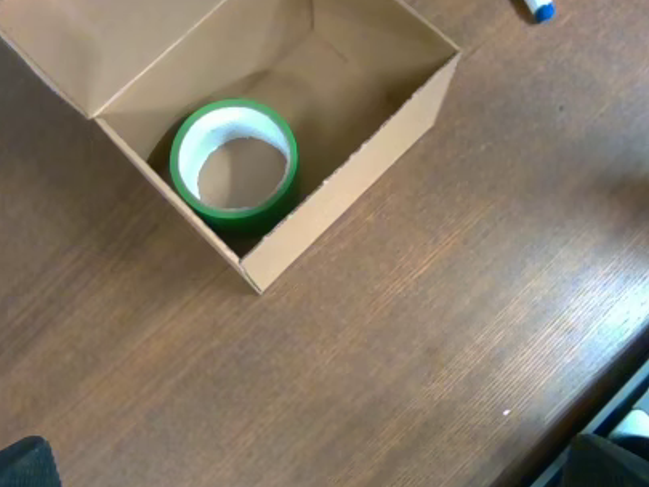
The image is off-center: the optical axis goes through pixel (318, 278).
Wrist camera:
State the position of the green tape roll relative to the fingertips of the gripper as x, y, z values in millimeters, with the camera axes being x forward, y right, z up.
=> (290, -62, 151)
